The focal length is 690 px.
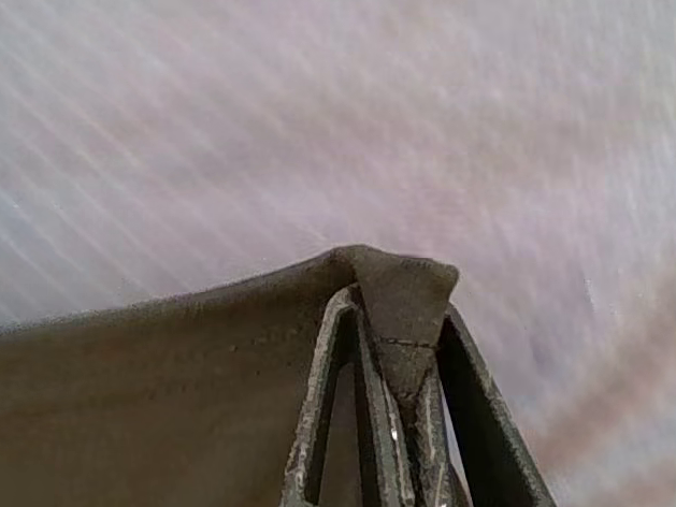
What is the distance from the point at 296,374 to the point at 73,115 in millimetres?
82

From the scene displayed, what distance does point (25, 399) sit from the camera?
155mm

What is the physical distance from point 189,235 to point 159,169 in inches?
0.69

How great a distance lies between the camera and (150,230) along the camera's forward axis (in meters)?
0.167

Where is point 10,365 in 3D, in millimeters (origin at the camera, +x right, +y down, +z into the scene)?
(-75, 26, 155)

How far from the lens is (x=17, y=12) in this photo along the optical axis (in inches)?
6.60

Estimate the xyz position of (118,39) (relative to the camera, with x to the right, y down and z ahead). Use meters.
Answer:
(-0.052, -0.050, 0.166)

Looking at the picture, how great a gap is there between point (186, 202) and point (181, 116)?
0.066 feet

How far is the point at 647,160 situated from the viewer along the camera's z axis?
0.521 feet

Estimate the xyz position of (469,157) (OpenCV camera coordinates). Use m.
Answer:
(0.030, -0.022, 0.162)

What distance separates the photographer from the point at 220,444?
15.1 centimetres

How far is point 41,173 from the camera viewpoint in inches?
6.63

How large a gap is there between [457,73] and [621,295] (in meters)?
0.064

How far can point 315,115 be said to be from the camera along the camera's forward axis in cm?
16.4

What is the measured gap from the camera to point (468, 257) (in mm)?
162

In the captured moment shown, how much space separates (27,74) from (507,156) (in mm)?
116

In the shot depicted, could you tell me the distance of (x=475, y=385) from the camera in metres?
0.099

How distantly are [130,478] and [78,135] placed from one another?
0.082m
